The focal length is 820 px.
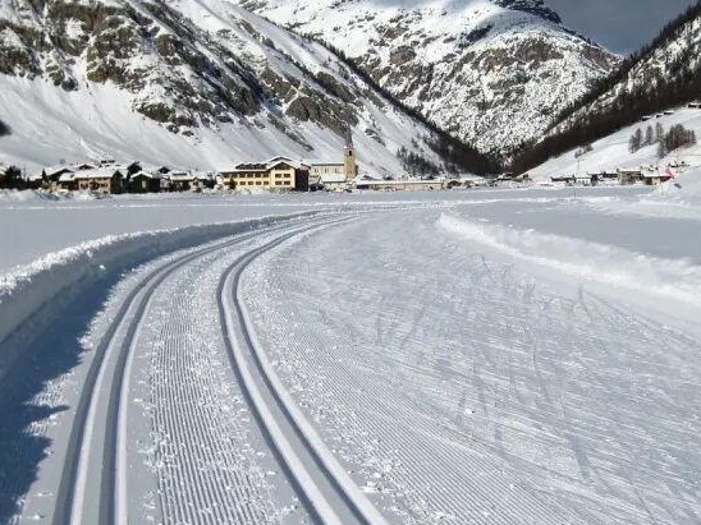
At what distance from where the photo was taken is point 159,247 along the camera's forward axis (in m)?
27.7

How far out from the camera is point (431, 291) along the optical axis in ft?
51.8

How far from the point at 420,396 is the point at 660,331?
4.72 meters

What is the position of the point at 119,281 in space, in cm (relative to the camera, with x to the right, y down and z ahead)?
(-527, 45, 1838)

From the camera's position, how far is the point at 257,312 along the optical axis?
13.7 metres

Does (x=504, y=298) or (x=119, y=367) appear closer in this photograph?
(x=119, y=367)

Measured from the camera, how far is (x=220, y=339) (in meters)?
11.3

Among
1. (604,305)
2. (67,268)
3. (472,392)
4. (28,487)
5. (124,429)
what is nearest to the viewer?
(28,487)

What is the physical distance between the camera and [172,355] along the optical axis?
1021cm

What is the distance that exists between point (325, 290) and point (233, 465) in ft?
33.7

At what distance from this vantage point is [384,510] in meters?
5.37

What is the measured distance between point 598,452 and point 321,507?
242cm

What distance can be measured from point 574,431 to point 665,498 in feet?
5.02

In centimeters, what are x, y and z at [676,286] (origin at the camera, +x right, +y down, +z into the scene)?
(561, 44, 1444)

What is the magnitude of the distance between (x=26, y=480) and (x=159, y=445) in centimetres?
117

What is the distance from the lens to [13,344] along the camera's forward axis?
10.9 metres

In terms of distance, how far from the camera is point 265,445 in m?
6.73

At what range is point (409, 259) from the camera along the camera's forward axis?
22.2m

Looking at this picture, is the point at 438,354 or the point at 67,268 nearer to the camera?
the point at 438,354

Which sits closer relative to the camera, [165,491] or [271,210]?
[165,491]

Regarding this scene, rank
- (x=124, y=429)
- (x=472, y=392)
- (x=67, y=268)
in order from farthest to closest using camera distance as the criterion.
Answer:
(x=67, y=268)
(x=472, y=392)
(x=124, y=429)

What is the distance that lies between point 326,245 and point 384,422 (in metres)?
20.4

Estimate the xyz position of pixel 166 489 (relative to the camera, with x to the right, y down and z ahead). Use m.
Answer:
(-1.30, 1.61, 5.69)
